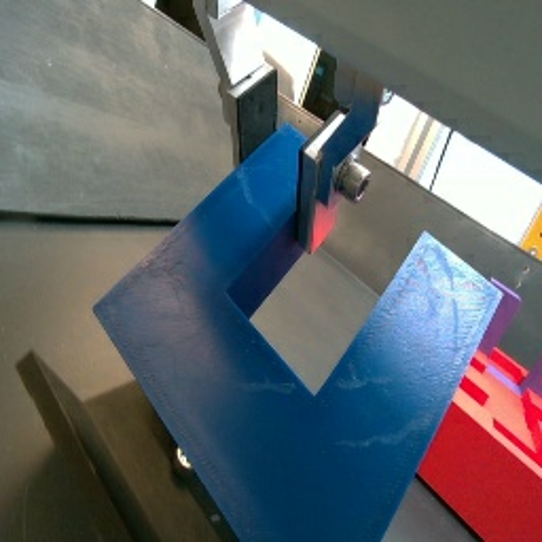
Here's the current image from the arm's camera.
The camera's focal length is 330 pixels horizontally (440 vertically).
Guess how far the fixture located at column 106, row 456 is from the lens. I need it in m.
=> 0.139 meters
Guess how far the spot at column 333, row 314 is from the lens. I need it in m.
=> 0.396 meters
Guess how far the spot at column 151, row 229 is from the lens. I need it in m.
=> 0.334 meters
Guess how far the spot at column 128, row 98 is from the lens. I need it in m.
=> 0.341 meters
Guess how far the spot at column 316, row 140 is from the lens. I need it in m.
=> 0.159 meters
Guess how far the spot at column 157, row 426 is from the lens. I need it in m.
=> 0.163 meters
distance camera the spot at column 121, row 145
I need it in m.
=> 0.324 meters
